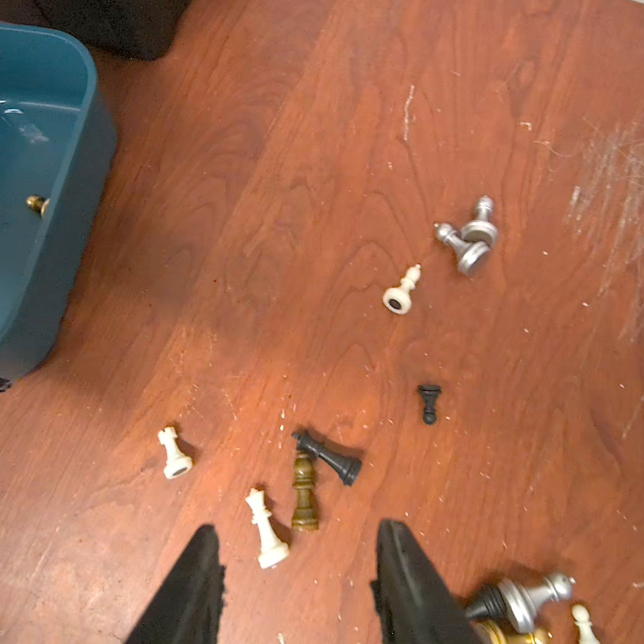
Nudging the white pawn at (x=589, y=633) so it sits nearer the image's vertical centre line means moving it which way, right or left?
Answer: Left.
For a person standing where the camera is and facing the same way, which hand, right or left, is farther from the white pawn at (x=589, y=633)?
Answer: Left.
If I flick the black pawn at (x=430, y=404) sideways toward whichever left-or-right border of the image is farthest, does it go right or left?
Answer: Left.
